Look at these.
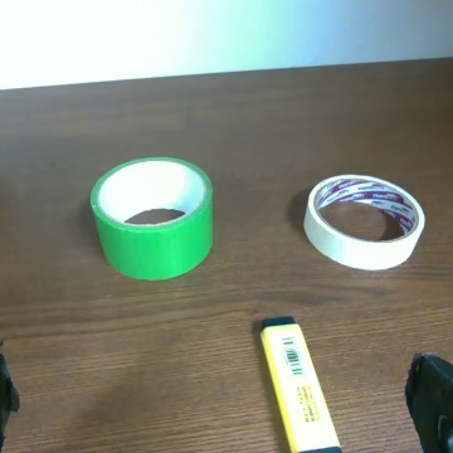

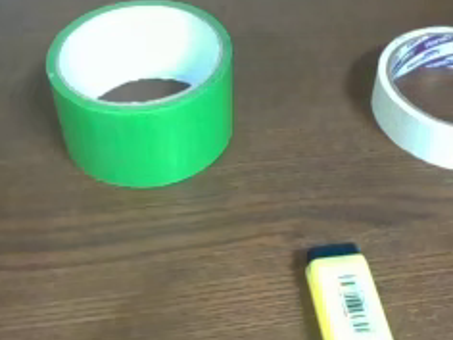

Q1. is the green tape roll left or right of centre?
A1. Left

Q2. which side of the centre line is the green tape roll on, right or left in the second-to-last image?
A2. Left

